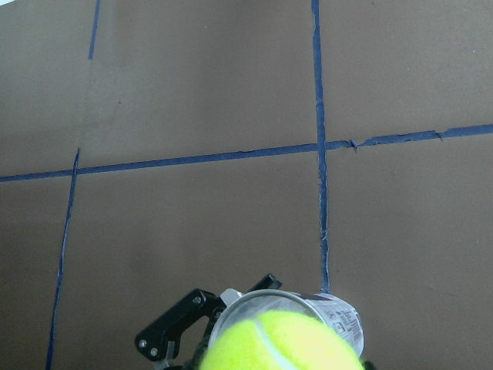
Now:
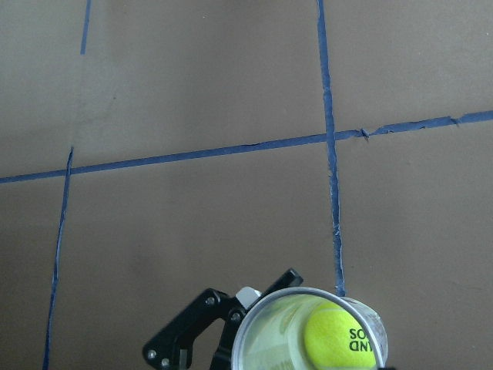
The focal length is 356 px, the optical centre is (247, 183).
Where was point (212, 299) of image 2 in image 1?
[198, 298]
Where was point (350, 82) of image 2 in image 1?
[341, 94]
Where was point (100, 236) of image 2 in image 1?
[103, 234]
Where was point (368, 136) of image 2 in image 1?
[357, 146]
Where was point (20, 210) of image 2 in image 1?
[29, 207]
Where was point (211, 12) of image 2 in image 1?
[213, 22]
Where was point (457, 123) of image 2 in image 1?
[441, 137]
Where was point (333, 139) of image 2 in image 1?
[323, 148]
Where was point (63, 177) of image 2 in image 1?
[70, 177]
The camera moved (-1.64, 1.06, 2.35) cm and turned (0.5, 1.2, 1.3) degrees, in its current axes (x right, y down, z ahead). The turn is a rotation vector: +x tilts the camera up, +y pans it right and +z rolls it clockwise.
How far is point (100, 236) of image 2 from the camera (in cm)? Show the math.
Match in image 1: (103, 234)
Lens distortion: small
With the camera's turn undone = (103, 234) rotated by (-0.5, -1.2, -1.3) degrees = (95, 241)
Parallax in x = 95 - 100 = -5 px, too small to triangulate
Estimated depth ≈ 50.2 cm
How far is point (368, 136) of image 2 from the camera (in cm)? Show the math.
Match in image 1: (357, 146)
Lens distortion: small
With the camera's turn undone = (357, 146) rotated by (-0.5, -1.2, -1.3) degrees = (348, 147)
Parallax in x = 348 - 368 = -20 px
Pixels from centre = 348 - 247 = 101 px
Depth = (focal length × move right - pixels from centre × move ahead) / parallax = (356 × (-1.64) - 101 × 2.35) / (-20) = (-583.84 - 237.35) / (-20) = -821.19 / (-20) = 41.1 cm
